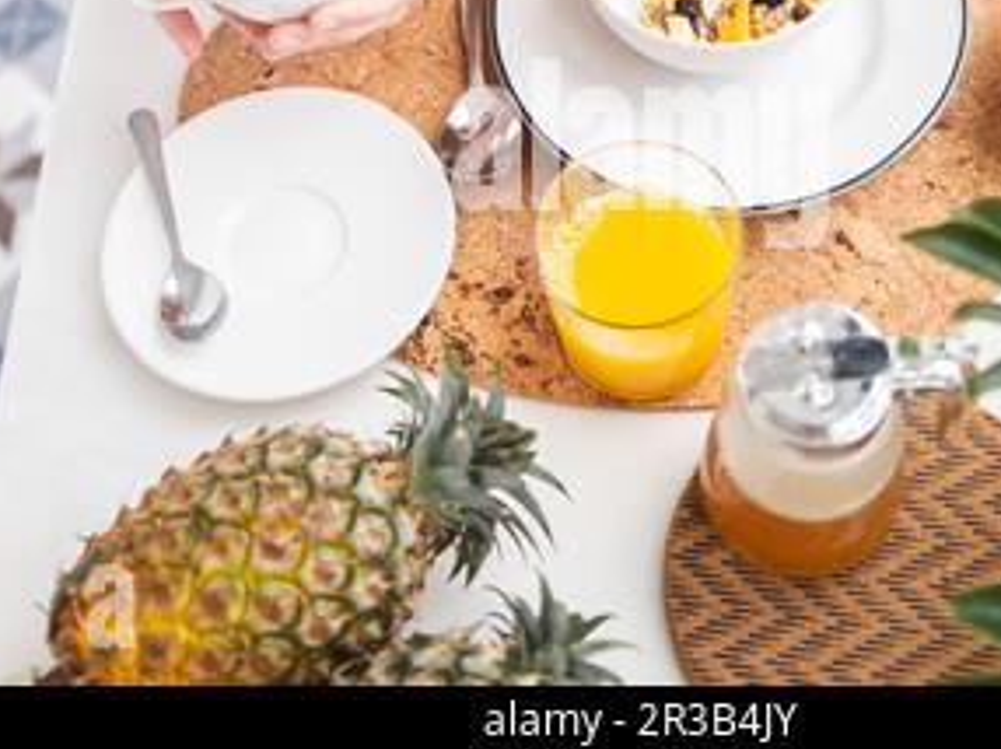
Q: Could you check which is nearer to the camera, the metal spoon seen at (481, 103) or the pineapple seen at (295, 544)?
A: The pineapple
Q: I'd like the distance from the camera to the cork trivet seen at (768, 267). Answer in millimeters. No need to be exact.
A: 1009 millimetres
